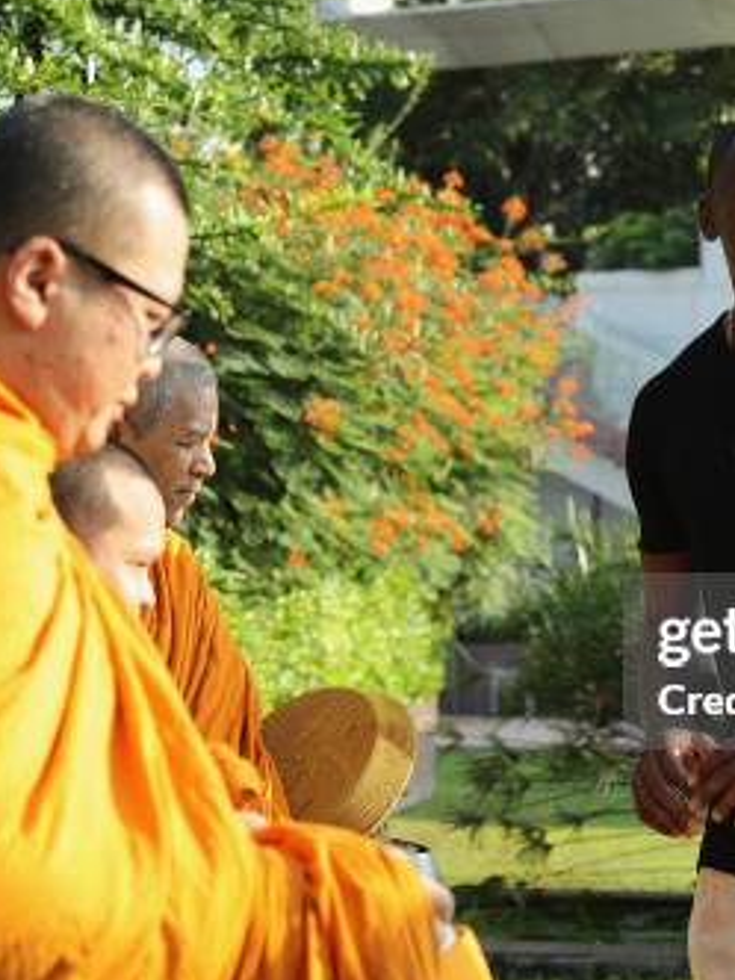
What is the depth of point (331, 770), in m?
3.51
